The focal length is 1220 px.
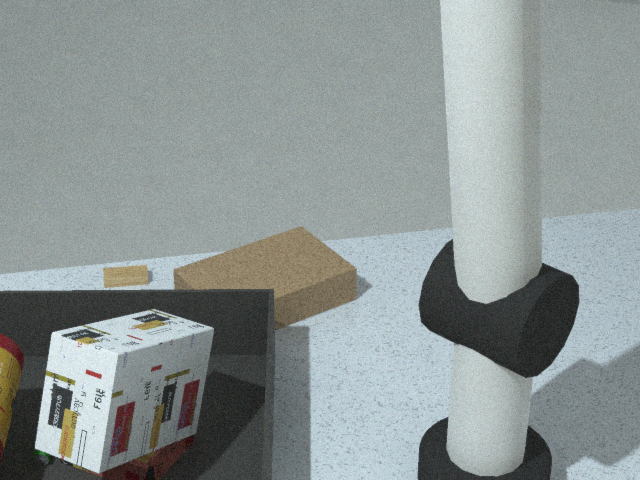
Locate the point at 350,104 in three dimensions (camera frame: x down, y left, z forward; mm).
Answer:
(-372, -84, 3342)

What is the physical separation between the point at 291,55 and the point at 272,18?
1.029 feet

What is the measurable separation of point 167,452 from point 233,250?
29.5 centimetres

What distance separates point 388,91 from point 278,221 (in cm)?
78.0

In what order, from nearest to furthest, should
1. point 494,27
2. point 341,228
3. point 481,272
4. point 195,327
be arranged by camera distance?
point 494,27 < point 481,272 < point 195,327 < point 341,228

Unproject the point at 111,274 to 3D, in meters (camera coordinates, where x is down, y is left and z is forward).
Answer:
(0.036, 0.215, 1.257)

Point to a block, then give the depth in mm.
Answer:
(125, 276), 1255 mm

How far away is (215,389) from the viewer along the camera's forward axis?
111.0cm

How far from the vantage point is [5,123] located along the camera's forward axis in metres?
3.238

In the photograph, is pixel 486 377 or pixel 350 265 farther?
pixel 350 265

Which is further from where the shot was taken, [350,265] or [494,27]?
[350,265]

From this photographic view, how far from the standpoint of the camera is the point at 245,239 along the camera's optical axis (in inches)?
107.34

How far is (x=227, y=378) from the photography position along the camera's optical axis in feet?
3.686

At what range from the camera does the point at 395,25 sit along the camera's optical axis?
151.57 inches

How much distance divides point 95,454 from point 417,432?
302mm

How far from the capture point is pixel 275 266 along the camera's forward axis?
1.222 metres

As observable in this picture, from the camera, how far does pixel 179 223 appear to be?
9.144 ft

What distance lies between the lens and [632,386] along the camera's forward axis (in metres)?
1.119
